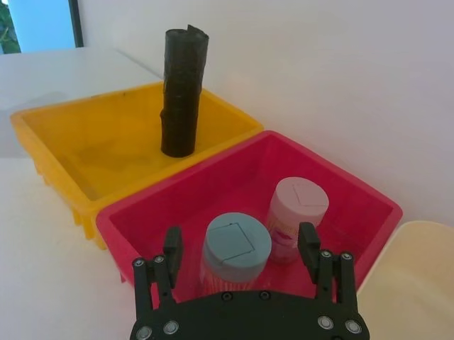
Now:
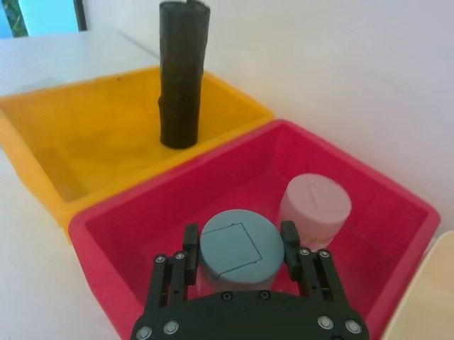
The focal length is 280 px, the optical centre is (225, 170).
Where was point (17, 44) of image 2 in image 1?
[21, 60]
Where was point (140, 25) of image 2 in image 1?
[138, 43]
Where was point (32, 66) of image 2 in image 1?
[38, 80]
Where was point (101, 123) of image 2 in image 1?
[107, 133]
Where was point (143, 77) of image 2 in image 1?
[145, 92]
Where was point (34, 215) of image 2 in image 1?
[53, 215]
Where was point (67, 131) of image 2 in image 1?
[77, 140]
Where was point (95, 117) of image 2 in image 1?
[102, 128]
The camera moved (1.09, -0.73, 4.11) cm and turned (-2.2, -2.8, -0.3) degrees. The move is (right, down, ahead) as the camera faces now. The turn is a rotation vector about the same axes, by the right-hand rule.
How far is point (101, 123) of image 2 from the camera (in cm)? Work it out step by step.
Same point in image 1: (107, 133)
Lens distortion: small
Without the rotation = (107, 133) rotated by (2.2, 2.8, 0.3) degrees = (122, 122)
Parallax in x = 122 − 101 = 21 px
Pixels from centre = 122 − 225 = -103 px
Depth = (focal length × move right − pixels from centre × move ahead) ÷ parallax = (280 × 1.09 − (-103) × 4.11) ÷ 21 = (305.2 − (-423.33)) ÷ 21 = 728.53 ÷ 21 = 34.7 cm
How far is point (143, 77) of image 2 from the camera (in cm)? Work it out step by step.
Same point in image 1: (145, 92)
Lens distortion: small
Without the rotation = (145, 92) rotated by (2.2, 2.8, 0.3) degrees = (159, 81)
Parallax in x = 159 − 143 = 16 px
Pixels from centre = 159 − 225 = -66 px
Depth = (focal length × move right − pixels from centre × move ahead) ÷ parallax = (280 × 1.09 − (-66) × 4.11) ÷ 16 = (305.2 − (-271.26)) ÷ 16 = 576.46 ÷ 16 = 36.0 cm
